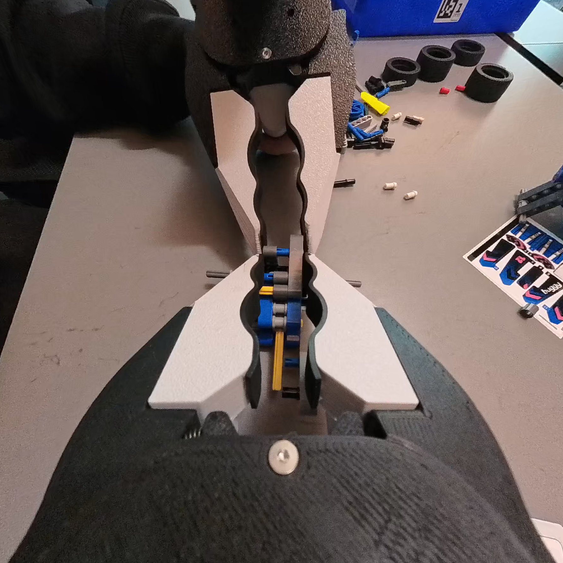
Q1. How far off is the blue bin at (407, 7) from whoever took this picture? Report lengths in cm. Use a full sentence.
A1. From the viewpoint of this photo, the blue bin at (407, 7) is 34.8 cm away.

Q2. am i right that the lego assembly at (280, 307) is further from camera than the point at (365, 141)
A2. no

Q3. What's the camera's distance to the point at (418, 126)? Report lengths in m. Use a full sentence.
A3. The point at (418, 126) has a depth from the camera of 0.279 m.

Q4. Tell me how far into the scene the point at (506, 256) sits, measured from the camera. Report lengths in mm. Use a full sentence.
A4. The point at (506, 256) sits 202 mm from the camera.

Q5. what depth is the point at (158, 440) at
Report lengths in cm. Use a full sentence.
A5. The point at (158, 440) has a depth from the camera of 5.6 cm.

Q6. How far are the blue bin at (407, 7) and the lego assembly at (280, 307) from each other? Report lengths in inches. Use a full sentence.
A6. Measured point to point, the blue bin at (407, 7) and the lego assembly at (280, 307) are 18.8 in apart.

